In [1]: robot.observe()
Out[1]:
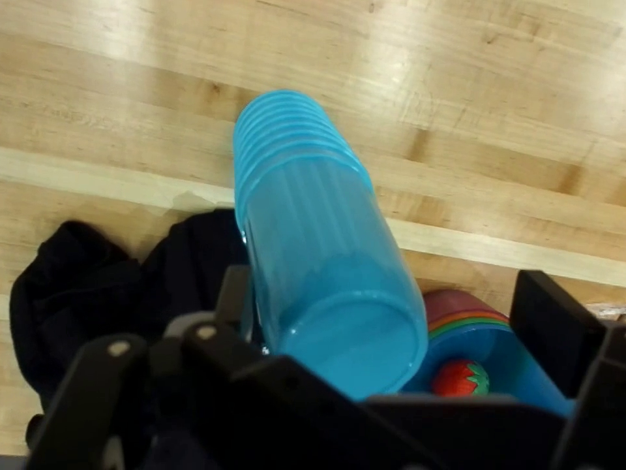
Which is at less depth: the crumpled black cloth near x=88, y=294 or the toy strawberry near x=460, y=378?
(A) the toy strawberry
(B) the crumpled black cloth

B

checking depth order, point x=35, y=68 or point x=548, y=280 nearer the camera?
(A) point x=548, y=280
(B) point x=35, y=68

A

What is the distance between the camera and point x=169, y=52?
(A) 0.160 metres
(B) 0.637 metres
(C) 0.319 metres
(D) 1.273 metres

C

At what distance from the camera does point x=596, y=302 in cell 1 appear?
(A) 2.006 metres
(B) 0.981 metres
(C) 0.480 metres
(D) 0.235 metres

C

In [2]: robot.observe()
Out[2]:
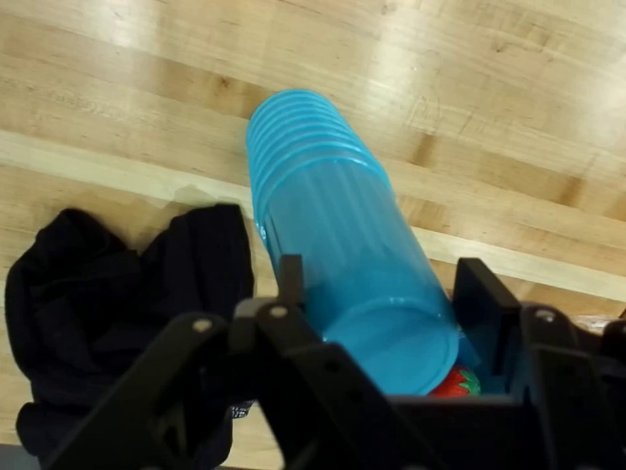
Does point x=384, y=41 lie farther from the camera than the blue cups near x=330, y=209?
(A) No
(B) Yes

B

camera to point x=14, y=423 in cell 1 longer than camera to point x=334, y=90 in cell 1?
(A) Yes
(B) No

A

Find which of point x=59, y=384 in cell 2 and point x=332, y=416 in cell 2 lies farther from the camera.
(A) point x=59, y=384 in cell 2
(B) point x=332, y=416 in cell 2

A

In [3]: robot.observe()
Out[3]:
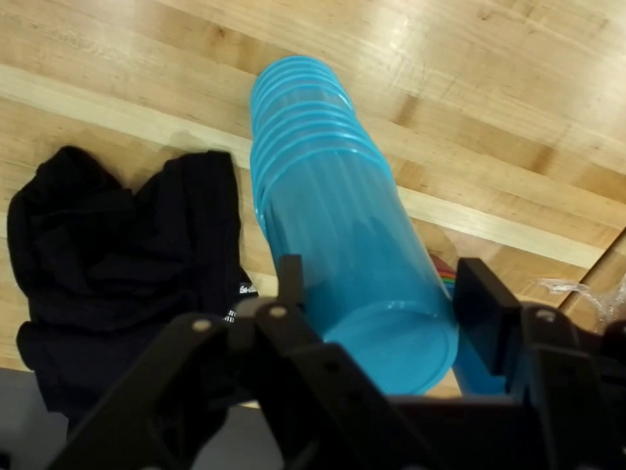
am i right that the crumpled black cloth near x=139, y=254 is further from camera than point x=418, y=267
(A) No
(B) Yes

B

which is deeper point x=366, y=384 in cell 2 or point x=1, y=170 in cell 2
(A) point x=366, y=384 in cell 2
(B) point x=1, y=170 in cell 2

B

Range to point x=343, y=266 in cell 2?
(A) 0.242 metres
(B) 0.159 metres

B

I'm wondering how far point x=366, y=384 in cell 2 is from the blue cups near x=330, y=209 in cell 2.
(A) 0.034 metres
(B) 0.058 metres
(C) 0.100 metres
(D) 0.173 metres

C

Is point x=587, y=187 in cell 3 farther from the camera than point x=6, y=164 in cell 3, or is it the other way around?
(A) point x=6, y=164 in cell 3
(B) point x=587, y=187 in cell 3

B

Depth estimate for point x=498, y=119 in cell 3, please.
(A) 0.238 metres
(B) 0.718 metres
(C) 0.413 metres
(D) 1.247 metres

C

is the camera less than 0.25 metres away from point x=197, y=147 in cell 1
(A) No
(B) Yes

A

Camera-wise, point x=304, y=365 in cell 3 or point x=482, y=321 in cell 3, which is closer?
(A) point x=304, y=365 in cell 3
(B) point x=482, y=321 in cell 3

A

